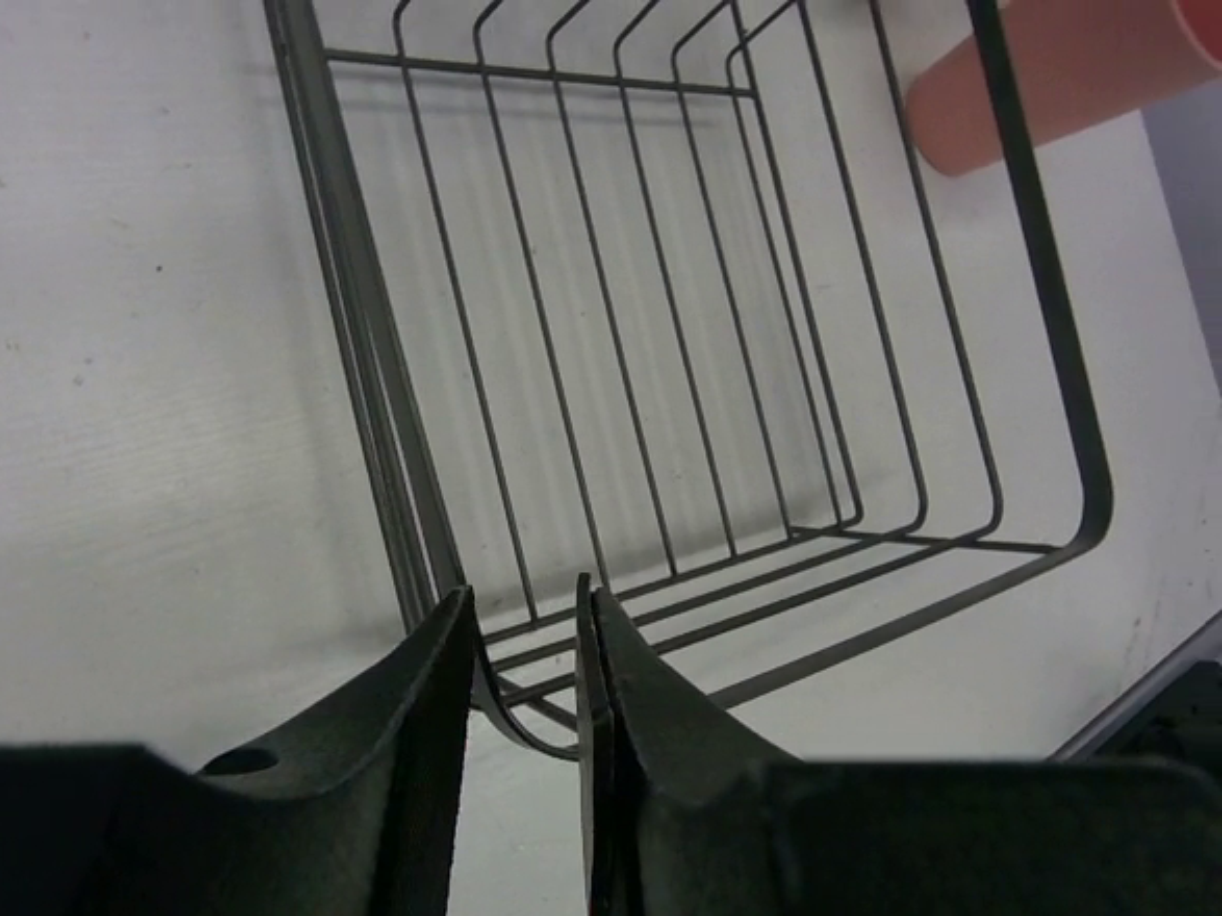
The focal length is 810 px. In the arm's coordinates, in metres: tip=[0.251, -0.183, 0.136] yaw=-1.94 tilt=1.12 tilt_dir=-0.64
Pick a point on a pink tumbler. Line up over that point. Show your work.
Pink tumbler: pixel (1093, 61)
Where the gripper would land: (342, 656)
Offset right in the image: about 0.297 m
Offset up in the image: about 0.271 m
Image right, in the arm's axes = (cos(yaw), sin(yaw)) = (cos(-1.94), sin(-1.94)) = (-0.361, -0.933)
Image up, in the arm's axes = (-sin(yaw), cos(yaw)) = (0.933, -0.361)
Move = offset right * image right + offset up * image up = 0.297 * (-0.361, -0.933) + 0.271 * (0.933, -0.361) = (0.146, -0.375) m
Target = tip + move = (0.251, -0.183) + (0.146, -0.375) = (0.397, -0.558) m
Distance to move = sqrt(0.146^2 + (-0.375)^2) = 0.402 m
Lined up before the move (within 0.02 m)? 0.402 >= 0.02, so no
